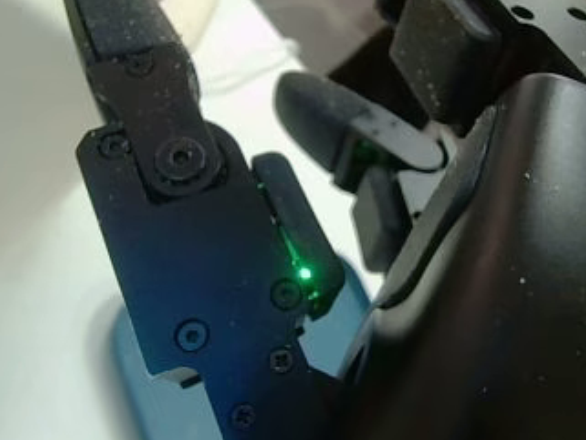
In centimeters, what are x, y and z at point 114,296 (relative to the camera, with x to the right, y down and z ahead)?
(-9.5, 4.1, 31.1)

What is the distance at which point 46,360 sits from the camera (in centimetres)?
27.1

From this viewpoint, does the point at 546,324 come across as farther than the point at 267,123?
No

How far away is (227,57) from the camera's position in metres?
0.502

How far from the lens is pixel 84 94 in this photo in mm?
179

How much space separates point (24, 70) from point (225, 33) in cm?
37.4

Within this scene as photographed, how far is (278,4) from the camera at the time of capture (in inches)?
107.56

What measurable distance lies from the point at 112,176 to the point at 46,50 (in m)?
0.107

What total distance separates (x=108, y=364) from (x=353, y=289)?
0.768 ft

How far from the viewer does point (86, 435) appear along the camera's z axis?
266 millimetres

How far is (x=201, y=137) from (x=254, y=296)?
24 millimetres

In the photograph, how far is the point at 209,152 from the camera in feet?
0.260

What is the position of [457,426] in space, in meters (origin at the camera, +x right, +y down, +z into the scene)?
(0.017, 0.021, 0.054)

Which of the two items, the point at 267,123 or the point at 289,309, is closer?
the point at 289,309

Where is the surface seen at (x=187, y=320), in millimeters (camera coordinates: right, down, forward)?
(-13, 13, 74)

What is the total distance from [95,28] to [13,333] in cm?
21.9

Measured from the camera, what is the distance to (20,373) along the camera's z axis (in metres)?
0.261

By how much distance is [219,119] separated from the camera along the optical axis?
0.448 metres

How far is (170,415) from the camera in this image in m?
0.295
